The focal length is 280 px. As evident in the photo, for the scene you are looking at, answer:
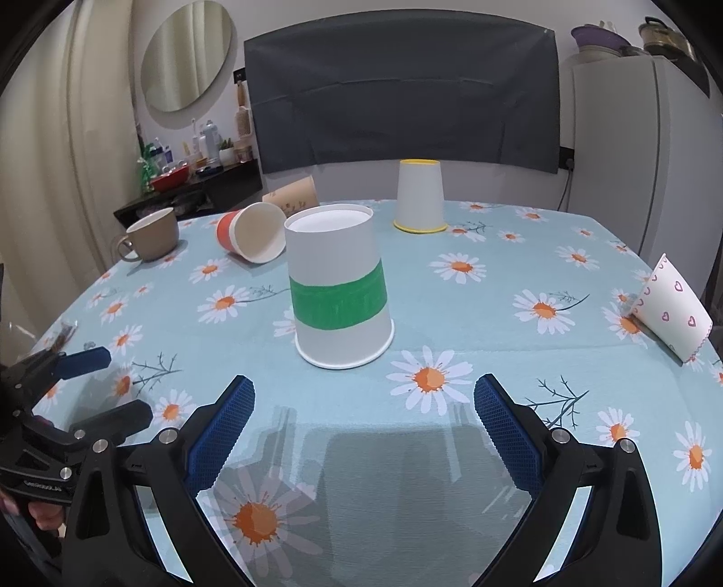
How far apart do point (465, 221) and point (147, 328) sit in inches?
17.25

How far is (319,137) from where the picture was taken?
0.88 metres

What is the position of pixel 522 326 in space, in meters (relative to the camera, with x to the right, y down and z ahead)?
(0.130, 0.020, 0.196)

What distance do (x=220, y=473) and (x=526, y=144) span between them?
3.708 ft

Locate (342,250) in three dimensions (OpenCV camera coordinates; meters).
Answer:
(-0.009, -0.027, 0.145)

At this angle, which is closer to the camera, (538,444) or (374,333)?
(538,444)

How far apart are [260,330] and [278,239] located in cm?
14.9

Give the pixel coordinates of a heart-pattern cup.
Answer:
[673,307]

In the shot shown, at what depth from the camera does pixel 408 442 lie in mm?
135

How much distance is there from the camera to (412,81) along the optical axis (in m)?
0.71

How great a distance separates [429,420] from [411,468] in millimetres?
31

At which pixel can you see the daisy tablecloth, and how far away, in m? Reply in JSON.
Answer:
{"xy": [475, 325], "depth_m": 0.204}

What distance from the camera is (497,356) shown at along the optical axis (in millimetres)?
176

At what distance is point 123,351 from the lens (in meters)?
0.20

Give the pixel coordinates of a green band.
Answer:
(339, 289)

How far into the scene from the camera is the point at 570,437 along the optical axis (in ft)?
0.19

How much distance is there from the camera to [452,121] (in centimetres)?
76.6

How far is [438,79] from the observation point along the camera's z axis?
0.69 m

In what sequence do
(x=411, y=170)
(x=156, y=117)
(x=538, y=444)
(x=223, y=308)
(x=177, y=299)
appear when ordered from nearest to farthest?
(x=538, y=444) < (x=223, y=308) < (x=177, y=299) < (x=411, y=170) < (x=156, y=117)

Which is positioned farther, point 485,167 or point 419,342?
point 485,167
